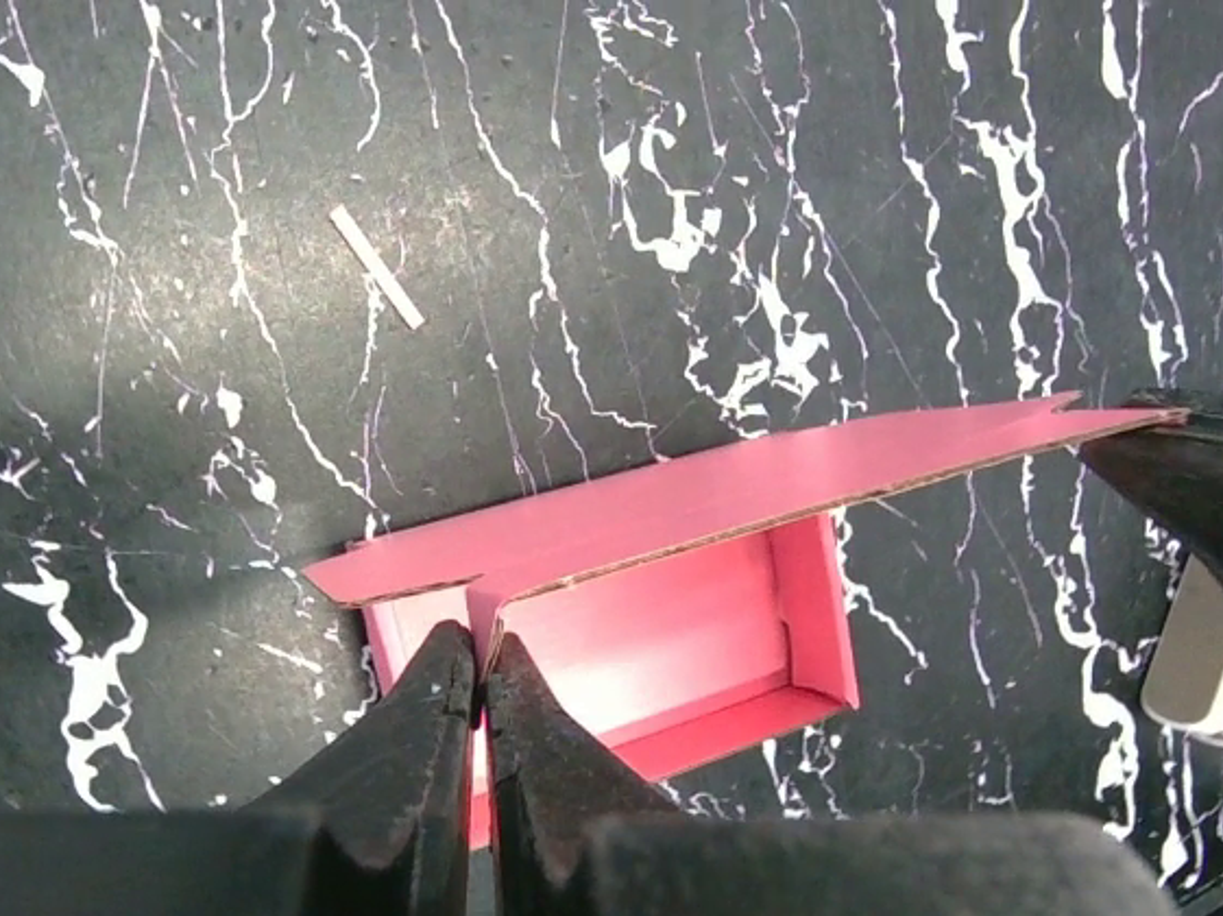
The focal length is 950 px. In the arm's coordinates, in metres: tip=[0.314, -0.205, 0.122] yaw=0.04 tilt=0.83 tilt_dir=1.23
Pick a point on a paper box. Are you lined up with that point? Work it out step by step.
Paper box: pixel (711, 681)
Going straight down, the gripper lands at: (349, 563)
Error right in the image ≈ 0.112 m
Error up in the image ≈ -0.043 m
Image right, in the arm's axes = (cos(yaw), sin(yaw)) = (cos(0.04), sin(0.04)) = (0.999, 0.040)
Image up, in the arm's axes = (-sin(yaw), cos(yaw)) = (-0.040, 0.999)
Move = error right × image right + error up × image up = 0.112 × (0.999, 0.040) + (-0.043) × (-0.040, 0.999) = (0.114, -0.038) m
Goal = tip + move = (0.314, -0.205) + (0.114, -0.038) = (0.428, -0.243) m
Length of the move = √(0.114² + (-0.038)²) = 0.120 m
Lined up (within 0.02 m)? 0.120 ≥ 0.02, so no
